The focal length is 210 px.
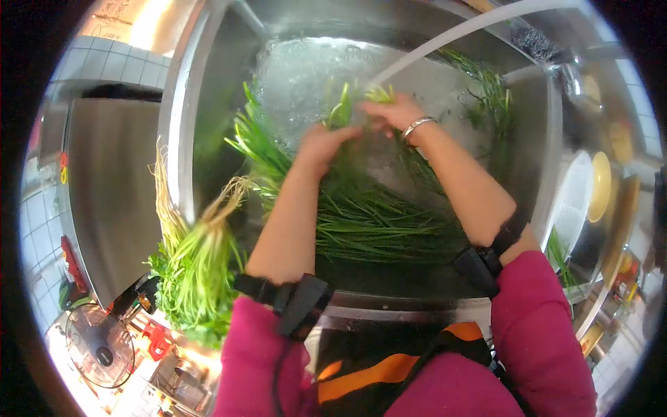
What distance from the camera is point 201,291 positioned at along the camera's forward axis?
9.16 inches

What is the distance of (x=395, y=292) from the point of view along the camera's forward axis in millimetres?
321

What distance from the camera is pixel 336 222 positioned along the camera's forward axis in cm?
33.6

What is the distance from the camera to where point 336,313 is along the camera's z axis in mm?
283

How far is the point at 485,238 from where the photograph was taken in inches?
8.57

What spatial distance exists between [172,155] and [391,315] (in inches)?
15.36

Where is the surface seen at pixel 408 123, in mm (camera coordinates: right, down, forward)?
(85, -132, 261)

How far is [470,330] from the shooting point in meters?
0.22

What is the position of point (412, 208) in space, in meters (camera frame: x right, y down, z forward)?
(0.110, -0.020, 0.342)

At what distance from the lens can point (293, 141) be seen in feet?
1.04

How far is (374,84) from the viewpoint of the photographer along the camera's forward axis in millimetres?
284

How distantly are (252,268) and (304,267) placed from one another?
63 mm

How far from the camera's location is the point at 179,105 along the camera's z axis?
7.46 inches

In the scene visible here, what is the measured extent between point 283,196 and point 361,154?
0.484 ft

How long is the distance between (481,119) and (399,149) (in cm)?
18.3

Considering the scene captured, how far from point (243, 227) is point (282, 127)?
0.21 meters

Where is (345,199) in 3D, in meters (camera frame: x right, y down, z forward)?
(-0.002, -0.032, 0.333)
